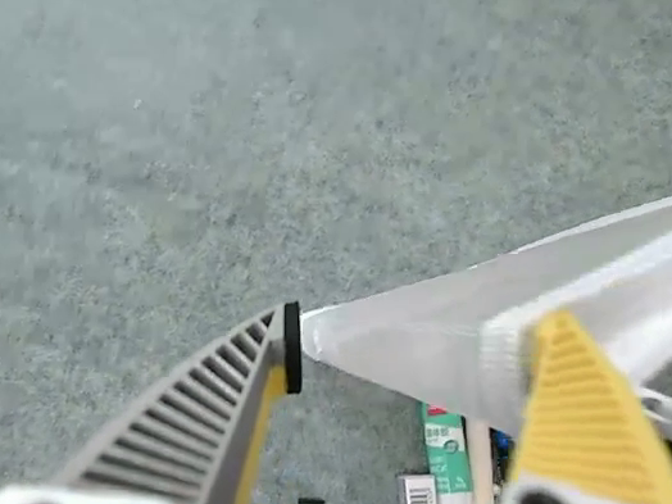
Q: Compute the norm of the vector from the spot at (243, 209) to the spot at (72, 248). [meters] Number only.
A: 0.091
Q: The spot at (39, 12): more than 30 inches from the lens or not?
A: no
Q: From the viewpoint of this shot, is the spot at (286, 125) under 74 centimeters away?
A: yes
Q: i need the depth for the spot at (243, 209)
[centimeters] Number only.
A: 32.2
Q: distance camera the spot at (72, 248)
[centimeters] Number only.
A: 30.5
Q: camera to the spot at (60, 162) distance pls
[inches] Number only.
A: 12.3
